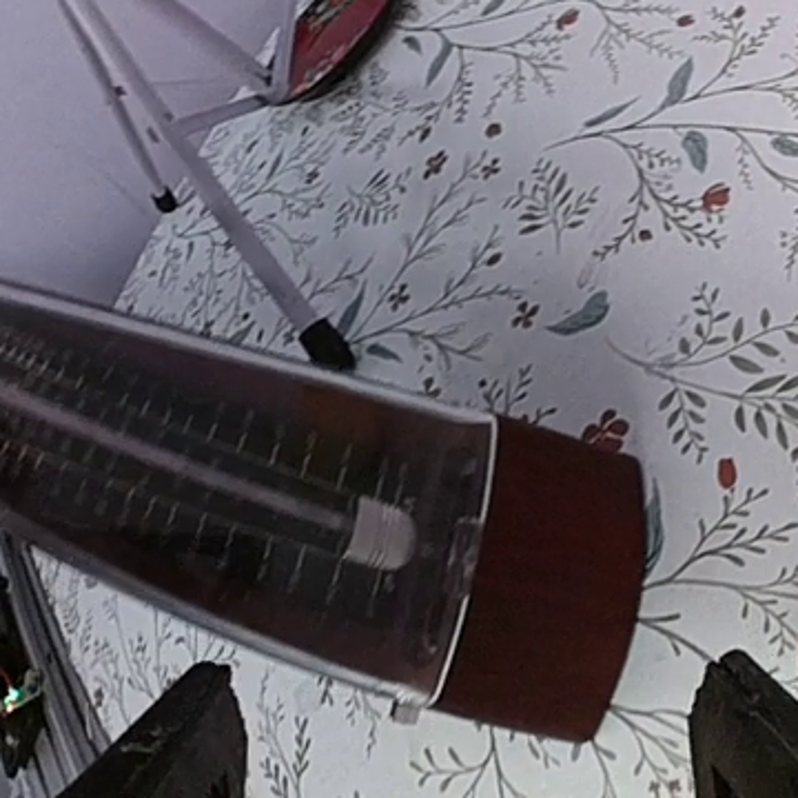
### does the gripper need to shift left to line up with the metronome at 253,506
yes

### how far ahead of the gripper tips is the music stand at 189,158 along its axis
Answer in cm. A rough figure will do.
It's 29 centimetres.

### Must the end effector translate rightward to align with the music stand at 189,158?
no

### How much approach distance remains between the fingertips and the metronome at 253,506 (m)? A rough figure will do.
Around 0.06 metres forward.

